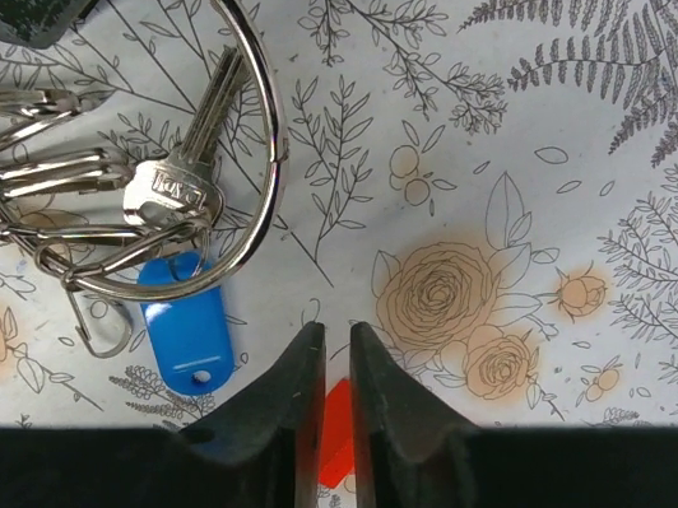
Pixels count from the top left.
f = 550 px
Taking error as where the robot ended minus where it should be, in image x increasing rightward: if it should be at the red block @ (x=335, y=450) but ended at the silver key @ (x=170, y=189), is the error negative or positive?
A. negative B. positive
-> A. negative
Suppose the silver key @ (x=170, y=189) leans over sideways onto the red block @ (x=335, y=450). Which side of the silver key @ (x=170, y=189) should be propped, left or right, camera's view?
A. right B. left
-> A. right
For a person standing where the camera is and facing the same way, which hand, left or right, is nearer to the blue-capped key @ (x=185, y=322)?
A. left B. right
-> A. left
